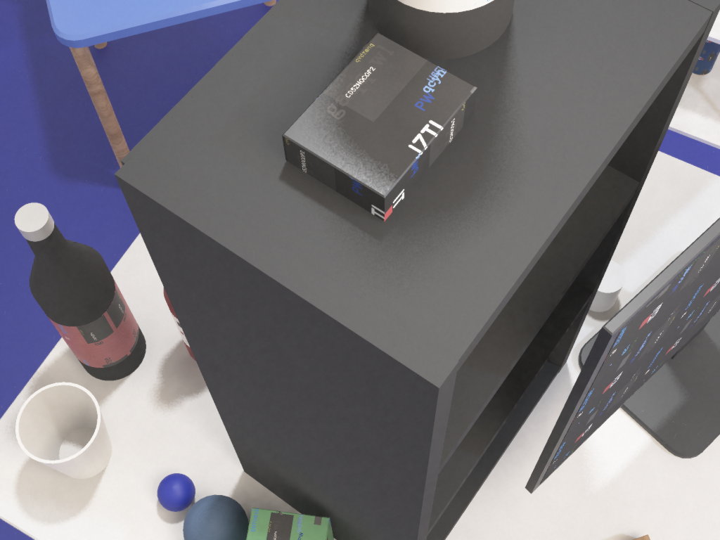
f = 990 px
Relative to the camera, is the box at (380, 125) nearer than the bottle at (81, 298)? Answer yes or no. Yes.
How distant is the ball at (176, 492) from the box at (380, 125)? 61.5 cm.
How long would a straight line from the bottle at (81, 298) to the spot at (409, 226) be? 52.0 cm.
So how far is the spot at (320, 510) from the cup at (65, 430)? 31.5 cm.
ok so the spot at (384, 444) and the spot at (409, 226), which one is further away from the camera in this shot The spot at (384, 444).
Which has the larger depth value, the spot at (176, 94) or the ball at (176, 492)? The spot at (176, 94).
